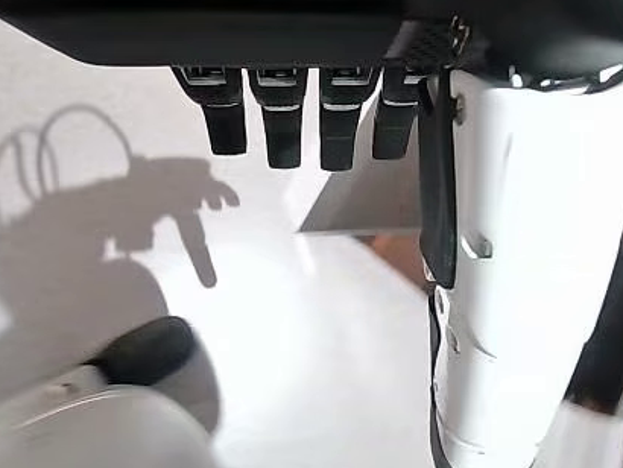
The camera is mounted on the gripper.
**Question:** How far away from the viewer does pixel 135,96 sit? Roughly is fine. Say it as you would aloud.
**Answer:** five hundred sixteen millimetres

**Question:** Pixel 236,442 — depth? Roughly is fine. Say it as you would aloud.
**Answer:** five hundred thirteen millimetres

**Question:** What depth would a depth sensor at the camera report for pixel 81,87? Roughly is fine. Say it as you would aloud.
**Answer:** five hundred two millimetres

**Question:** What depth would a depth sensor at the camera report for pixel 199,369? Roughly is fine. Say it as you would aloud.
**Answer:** five hundred nine millimetres

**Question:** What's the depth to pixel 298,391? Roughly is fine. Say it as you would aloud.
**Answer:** five hundred thirty-three millimetres

